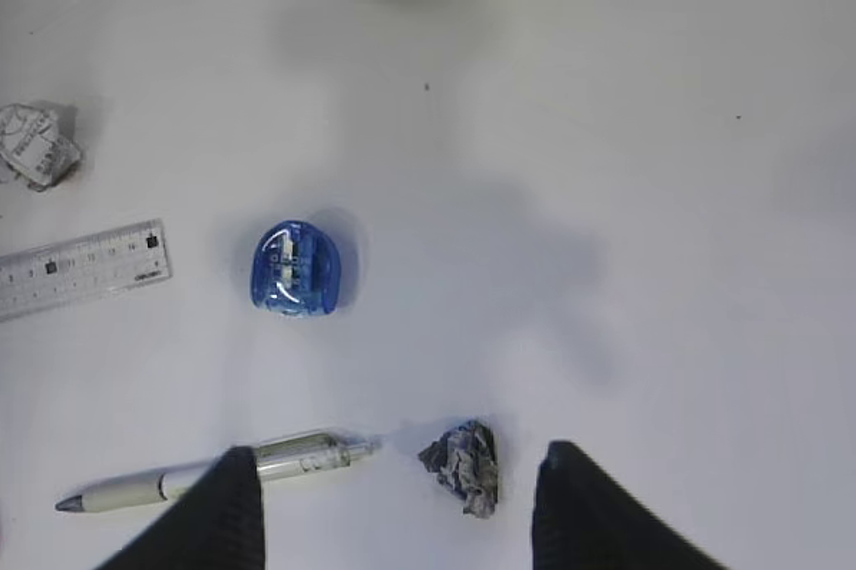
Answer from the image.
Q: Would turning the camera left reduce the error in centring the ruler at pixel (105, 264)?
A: Yes.
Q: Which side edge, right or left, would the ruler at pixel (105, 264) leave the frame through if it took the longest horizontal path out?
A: Right.
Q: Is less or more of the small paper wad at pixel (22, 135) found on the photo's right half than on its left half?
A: Less.
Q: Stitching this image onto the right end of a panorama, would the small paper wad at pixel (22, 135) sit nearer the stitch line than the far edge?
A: Yes.
